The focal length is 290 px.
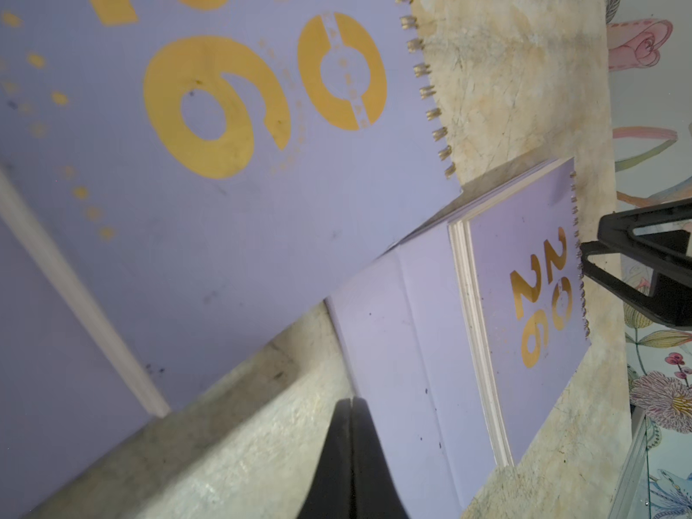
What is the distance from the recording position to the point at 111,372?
75 mm

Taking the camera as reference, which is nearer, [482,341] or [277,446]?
[277,446]

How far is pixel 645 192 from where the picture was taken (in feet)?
1.143

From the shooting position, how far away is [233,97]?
0.079 m

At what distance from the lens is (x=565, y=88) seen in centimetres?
22.4

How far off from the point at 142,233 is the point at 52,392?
0.041 meters

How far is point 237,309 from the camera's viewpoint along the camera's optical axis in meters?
0.083

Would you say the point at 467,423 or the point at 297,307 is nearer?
the point at 297,307

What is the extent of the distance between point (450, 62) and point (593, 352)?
1.009 ft

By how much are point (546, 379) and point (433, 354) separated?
4.59 inches

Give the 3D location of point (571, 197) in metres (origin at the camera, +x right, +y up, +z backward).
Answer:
(0.163, 0.042, -0.205)

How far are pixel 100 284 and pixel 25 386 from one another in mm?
28

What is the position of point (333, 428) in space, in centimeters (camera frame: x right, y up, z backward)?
(-0.3, -4.3, -8.1)

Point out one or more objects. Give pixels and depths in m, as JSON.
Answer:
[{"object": "lilac calendar", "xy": [521, 292], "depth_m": 0.172}]

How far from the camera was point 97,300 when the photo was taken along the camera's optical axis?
67 millimetres

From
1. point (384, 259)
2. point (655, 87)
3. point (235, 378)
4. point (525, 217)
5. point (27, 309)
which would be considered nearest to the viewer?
point (27, 309)

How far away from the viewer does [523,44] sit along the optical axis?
187 millimetres

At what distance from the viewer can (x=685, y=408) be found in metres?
0.401
